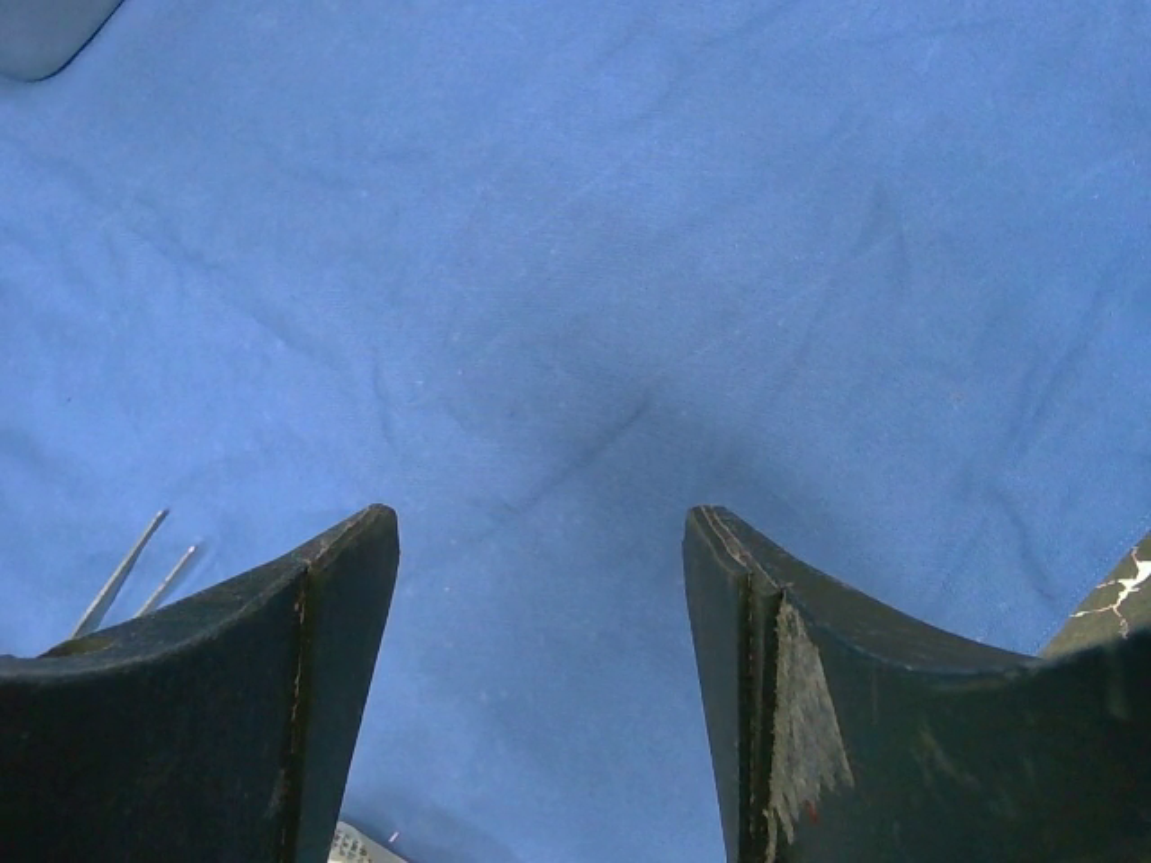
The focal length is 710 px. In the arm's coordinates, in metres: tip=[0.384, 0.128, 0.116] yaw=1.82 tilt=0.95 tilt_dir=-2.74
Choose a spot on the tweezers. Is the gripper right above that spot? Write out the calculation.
Tweezers: at (110, 592)
Where the gripper would land: (600, 501)
Gap right in the picture: about -0.191 m
Gap up in the picture: about -0.037 m
Picture right, in the arm's axes = (cos(yaw), sin(yaw)) = (cos(1.82), sin(1.82)) = (-0.247, 0.969)
Picture up, in the arm's axes = (-sin(yaw), cos(yaw)) = (-0.969, -0.247)
Move = gap right * picture right + gap up * picture up = -0.191 * (-0.247, 0.969) + (-0.037) * (-0.969, -0.247) = (0.083, -0.176) m
Target = tip + move = (0.384, 0.128) + (0.083, -0.176) = (0.467, -0.048) m
Length of the move = sqrt(0.083^2 + (-0.176)^2) = 0.195 m
Lined up (within 0.02 m)? 0.195 >= 0.02, so no
